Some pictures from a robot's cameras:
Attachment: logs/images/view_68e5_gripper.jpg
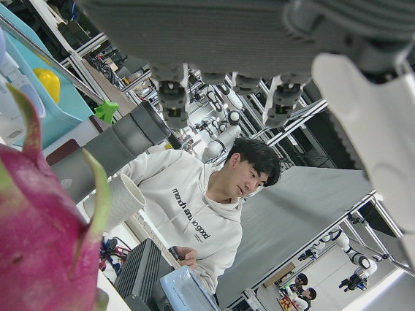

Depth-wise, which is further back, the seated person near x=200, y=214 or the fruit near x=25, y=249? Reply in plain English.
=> Ranking the seated person near x=200, y=214 and the fruit near x=25, y=249 by depth, the farther comes out as the seated person.
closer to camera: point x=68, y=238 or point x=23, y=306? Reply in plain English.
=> In the comparison between point x=68, y=238 and point x=23, y=306, the closer to the camera is point x=23, y=306.
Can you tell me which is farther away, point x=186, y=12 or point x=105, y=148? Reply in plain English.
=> Ranking point x=186, y=12 and point x=105, y=148 by depth, the farther comes out as point x=105, y=148.
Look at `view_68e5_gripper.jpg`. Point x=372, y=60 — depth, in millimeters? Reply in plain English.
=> Measured from the camera, point x=372, y=60 is 71 millimeters away.
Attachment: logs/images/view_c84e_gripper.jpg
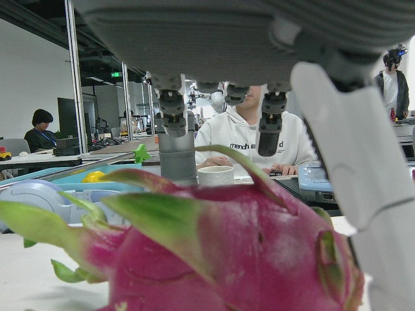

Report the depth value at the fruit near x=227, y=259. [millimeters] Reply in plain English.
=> The camera is separated from the fruit near x=227, y=259 by 116 millimeters.
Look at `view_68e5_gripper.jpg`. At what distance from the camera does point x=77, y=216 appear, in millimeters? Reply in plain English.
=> The picture puts point x=77, y=216 at a depth of 175 millimeters.
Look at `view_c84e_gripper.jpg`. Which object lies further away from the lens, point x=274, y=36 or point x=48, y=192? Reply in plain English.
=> Comparing point x=48, y=192 and point x=274, y=36, the more distant object is point x=48, y=192.
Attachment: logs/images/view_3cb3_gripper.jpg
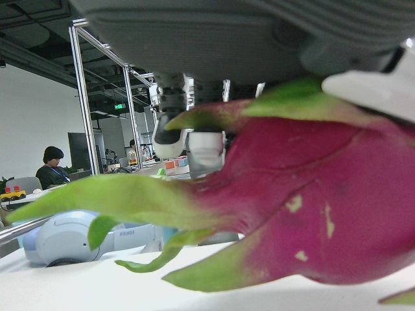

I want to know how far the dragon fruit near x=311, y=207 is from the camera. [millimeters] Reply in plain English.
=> Measured from the camera, the dragon fruit near x=311, y=207 is 99 millimeters away.
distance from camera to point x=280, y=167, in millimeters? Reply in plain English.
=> Point x=280, y=167 sits 102 millimeters from the camera.
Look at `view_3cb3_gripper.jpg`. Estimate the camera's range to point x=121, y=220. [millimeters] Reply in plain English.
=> The distance from the camera to point x=121, y=220 is 120 millimeters.
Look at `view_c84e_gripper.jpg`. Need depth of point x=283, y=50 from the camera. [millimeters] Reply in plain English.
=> Measured from the camera, point x=283, y=50 is 86 millimeters away.
